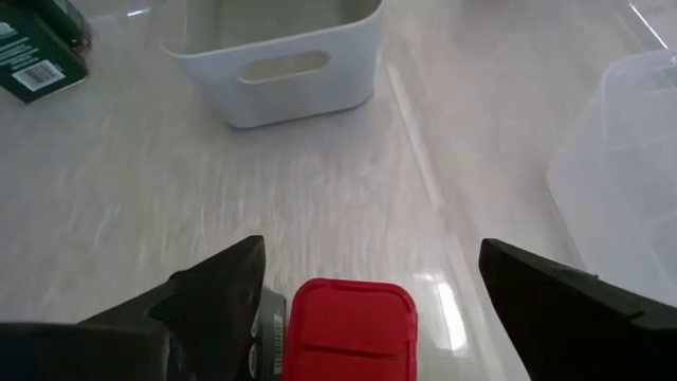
proximity winner the spot at pixel (325, 163) vs the red spice tin at (349, 325) = the red spice tin at (349, 325)
closer one (the spot at pixel (130, 77), the spot at pixel (376, 233)) = the spot at pixel (376, 233)
range to the spot at pixel (272, 238) = 0.233 m
